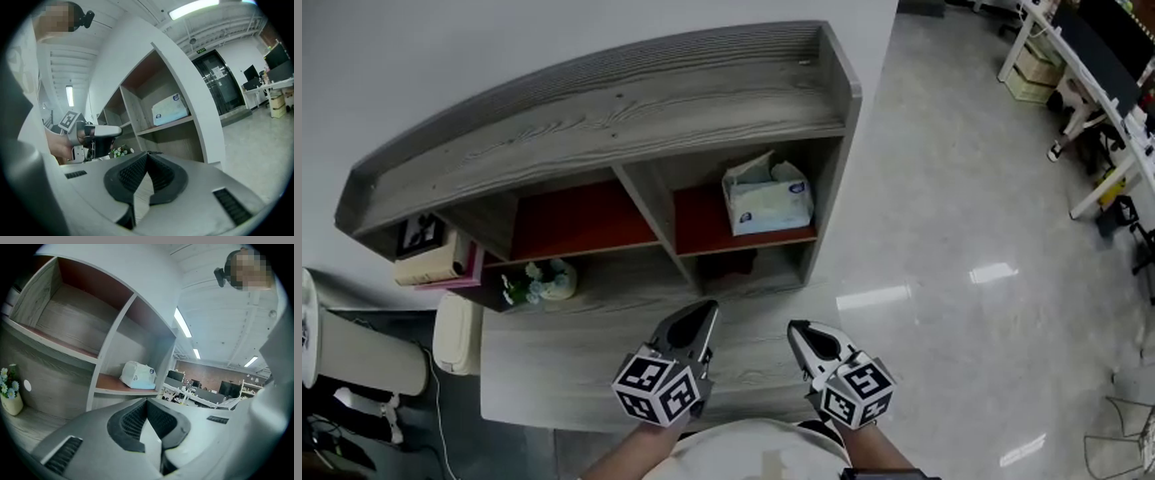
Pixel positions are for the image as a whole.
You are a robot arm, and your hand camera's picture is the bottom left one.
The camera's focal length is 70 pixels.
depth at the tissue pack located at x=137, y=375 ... 24.9 cm
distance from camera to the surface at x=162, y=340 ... 37.4 cm
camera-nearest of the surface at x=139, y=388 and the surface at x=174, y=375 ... The surface at x=139, y=388
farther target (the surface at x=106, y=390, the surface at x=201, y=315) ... The surface at x=201, y=315
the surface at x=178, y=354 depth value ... 451.6 cm
